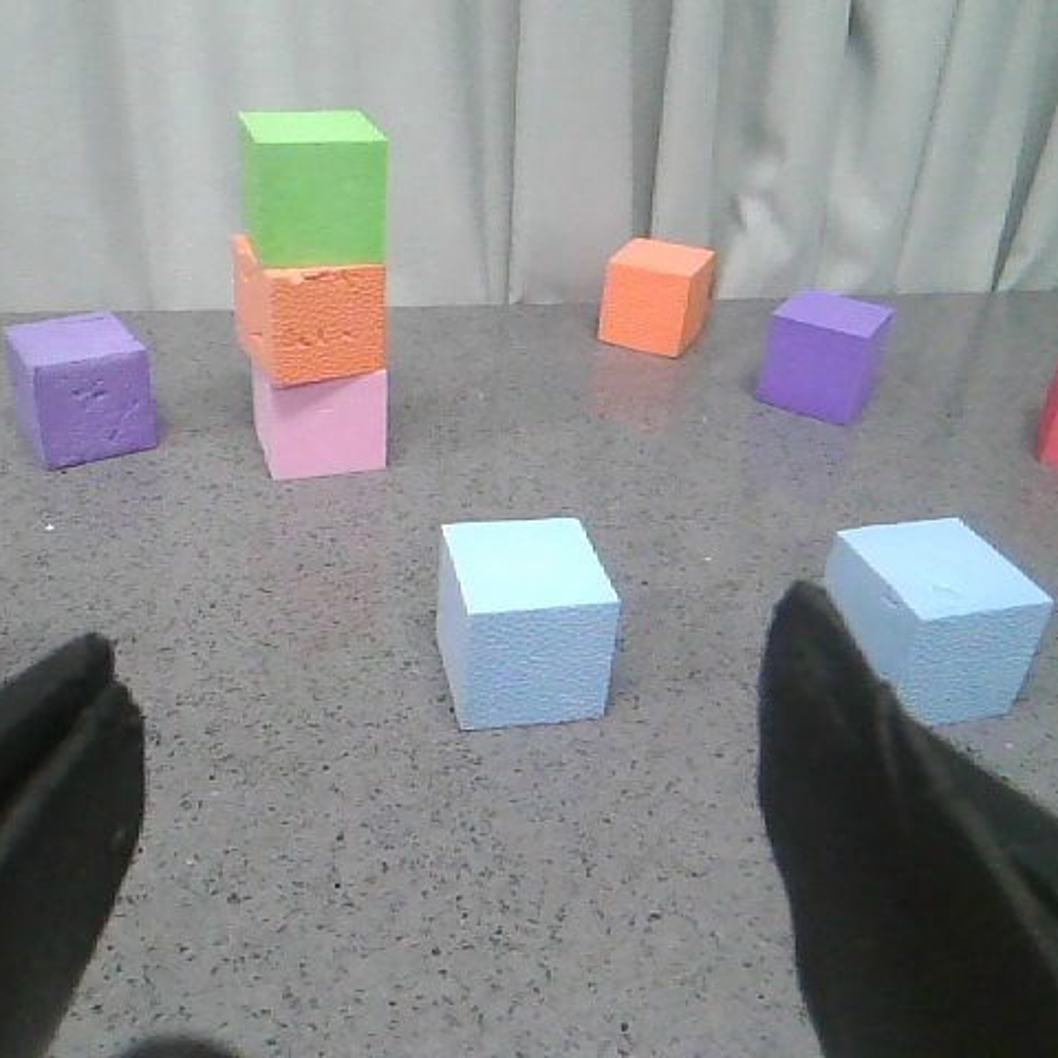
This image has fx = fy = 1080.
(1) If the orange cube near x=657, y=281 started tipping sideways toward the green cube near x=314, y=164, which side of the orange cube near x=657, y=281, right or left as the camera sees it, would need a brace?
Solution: left
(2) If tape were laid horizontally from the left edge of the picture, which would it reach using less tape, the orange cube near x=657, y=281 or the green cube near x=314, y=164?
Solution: the green cube
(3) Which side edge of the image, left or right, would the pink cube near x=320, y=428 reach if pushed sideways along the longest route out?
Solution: right
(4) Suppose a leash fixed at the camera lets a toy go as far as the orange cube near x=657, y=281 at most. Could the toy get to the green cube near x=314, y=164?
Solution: yes
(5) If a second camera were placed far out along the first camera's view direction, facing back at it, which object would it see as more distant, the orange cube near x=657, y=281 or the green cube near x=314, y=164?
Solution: the green cube
